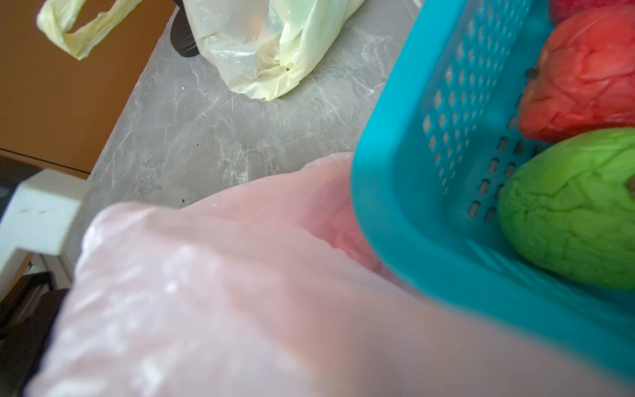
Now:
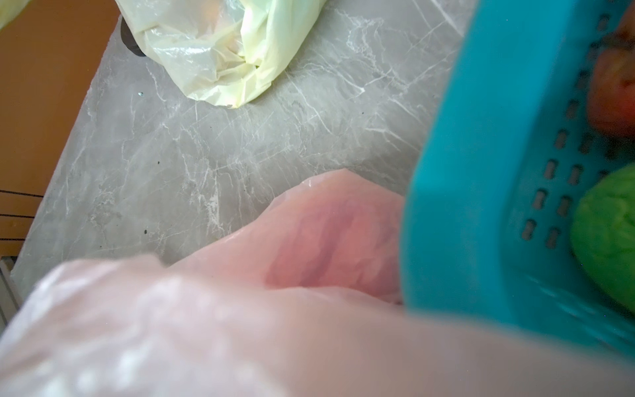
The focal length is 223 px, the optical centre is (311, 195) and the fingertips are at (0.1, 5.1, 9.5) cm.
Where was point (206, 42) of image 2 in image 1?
[251, 48]
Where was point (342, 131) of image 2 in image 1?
[354, 122]
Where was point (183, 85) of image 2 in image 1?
[229, 80]
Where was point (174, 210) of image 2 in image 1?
[209, 183]
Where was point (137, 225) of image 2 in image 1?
[176, 195]
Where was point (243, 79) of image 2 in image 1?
[276, 78]
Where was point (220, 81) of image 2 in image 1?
[257, 79]
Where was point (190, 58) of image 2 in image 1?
[238, 59]
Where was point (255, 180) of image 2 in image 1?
[280, 160]
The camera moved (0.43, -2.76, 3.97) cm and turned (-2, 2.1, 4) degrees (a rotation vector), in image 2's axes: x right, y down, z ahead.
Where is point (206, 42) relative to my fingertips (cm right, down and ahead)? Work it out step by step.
Same point in image 1: (251, 48)
Lens distortion: small
With the camera's turn undone = (251, 48) rotated by (2, -2.1, -4) degrees = (230, 40)
Parallax in x = 230 - 206 = 24 px
Pixels from centre = 230 - 311 = -81 px
Depth = (focal length · move right - pixels from centre · move ahead) / parallax = (223 · 0.43 - (-81) · 3.97) / 24 = (95.89 - (-321.57)) / 24 = 417.46 / 24 = 17.4 cm
Right of the camera ≈ -8.2 cm
Down from the camera ≈ -11.1 cm
Offset = (right, down, depth) - fingertips = (-8.2, -11.1, 17.4) - (0.1, 5.1, 9.5) = (-8.3, -16.2, 7.9) cm
Would closing now pinch that exact spot? no
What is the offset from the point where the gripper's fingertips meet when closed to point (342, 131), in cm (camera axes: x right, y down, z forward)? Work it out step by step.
Same point in image 1: (354, 122)
Lens distortion: small, but non-square pixels can throw off triangulation
Depth ≈ 16.5 cm
Right of the camera ≈ 2.3 cm
Down from the camera ≈ -4.4 cm
Offset = (right, down, depth) - fingertips = (2.3, -4.4, 16.5) - (0.1, 5.1, 9.5) = (2.2, -9.5, 7.0) cm
Would closing now pinch that exact spot? no
